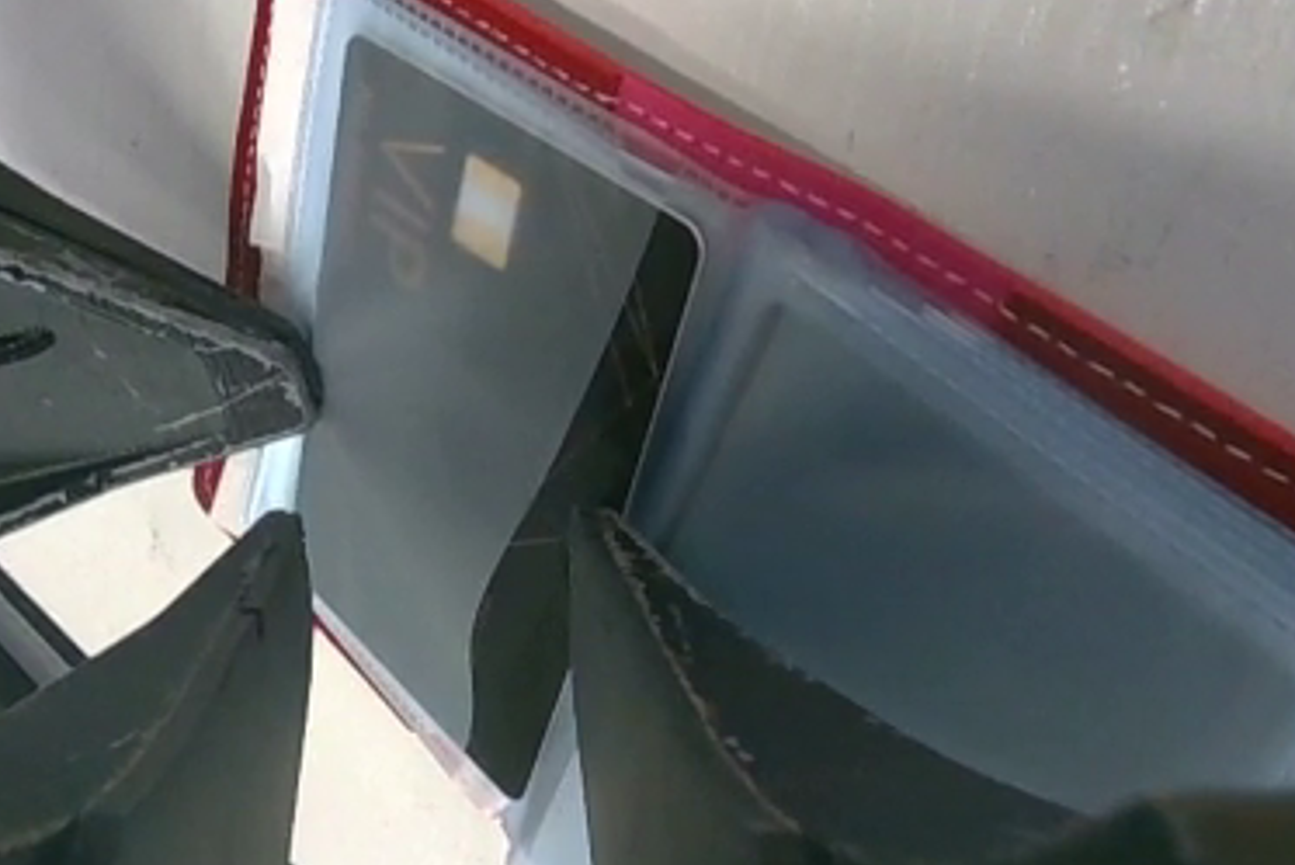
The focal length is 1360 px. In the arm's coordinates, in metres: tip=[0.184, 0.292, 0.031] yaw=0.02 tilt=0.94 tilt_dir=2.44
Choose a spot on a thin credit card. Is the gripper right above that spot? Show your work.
Thin credit card: pixel (501, 293)
Going straight down, the gripper lands at: (570, 490)
Error right in the picture ~ -0.012 m
Error up in the picture ~ 0.022 m
Picture right, in the arm's axes = (cos(yaw), sin(yaw)) = (cos(0.02), sin(0.02)) = (1.000, 0.020)
Picture up, in the arm's axes = (-sin(yaw), cos(yaw)) = (-0.020, 1.000)
Move = error right * picture right + error up * picture up = -0.012 * (1.000, 0.020) + 0.022 * (-0.020, 1.000) = (-0.012, 0.022) m
New position = tip + move = (0.184, 0.292) + (-0.012, 0.022) = (0.172, 0.314) m
Distance to move = sqrt((-0.012)**2 + 0.022**2) = 0.025 m
Lined up (within 0.02 m)? 0.025 >= 0.02, so no
